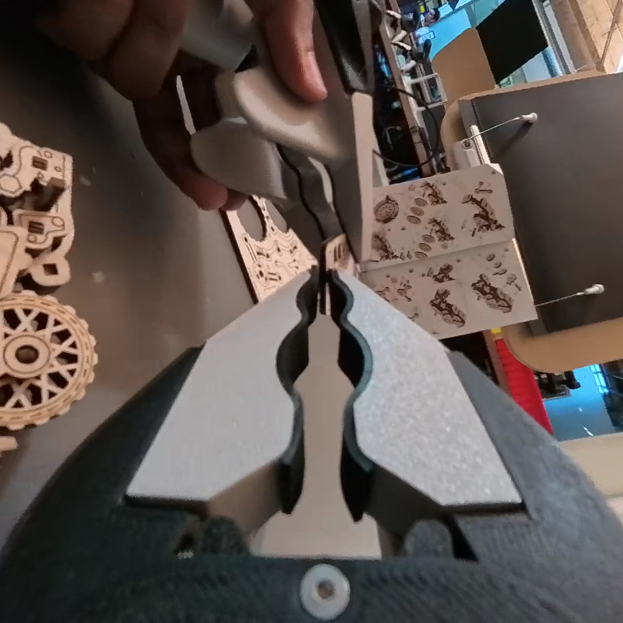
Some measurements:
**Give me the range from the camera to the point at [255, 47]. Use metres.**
~0.149 metres

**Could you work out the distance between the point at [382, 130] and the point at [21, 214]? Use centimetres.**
~214.4 centimetres

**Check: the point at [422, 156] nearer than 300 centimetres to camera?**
yes

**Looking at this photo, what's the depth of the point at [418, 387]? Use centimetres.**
~8.4 centimetres

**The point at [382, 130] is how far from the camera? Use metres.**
~2.014 metres

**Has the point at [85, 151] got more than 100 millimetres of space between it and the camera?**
yes

